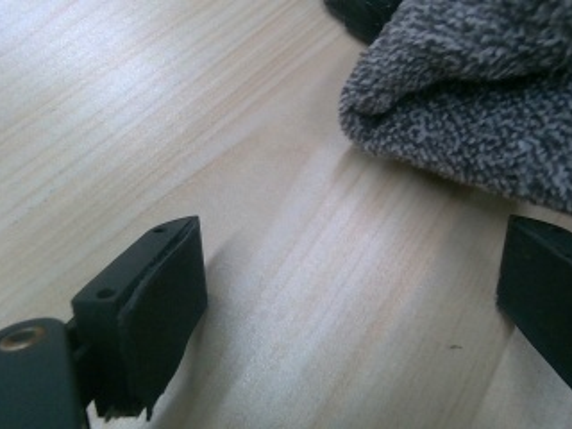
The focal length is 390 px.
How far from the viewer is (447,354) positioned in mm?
94

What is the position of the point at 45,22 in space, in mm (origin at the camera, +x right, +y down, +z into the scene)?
(-98, -79, 165)

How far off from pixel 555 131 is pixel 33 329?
99 millimetres

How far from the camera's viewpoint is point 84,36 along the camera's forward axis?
0.160 metres

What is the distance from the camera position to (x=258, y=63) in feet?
0.485

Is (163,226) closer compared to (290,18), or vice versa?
(163,226)

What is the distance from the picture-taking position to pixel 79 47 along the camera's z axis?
15.7 centimetres

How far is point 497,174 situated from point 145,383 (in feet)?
0.274

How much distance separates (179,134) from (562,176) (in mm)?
110

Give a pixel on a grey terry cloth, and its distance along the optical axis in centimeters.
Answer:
(526,106), 7.3 centimeters

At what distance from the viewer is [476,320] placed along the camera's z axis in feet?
0.318

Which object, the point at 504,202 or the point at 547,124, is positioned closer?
the point at 547,124

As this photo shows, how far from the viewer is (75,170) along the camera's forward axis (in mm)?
128

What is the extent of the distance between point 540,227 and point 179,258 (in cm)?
7.5

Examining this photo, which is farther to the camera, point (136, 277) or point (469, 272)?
point (469, 272)

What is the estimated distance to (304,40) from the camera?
0.502 feet

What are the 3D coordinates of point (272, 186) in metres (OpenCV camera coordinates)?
(-0.004, -0.009, 0.121)

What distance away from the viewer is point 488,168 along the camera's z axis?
0.288 ft
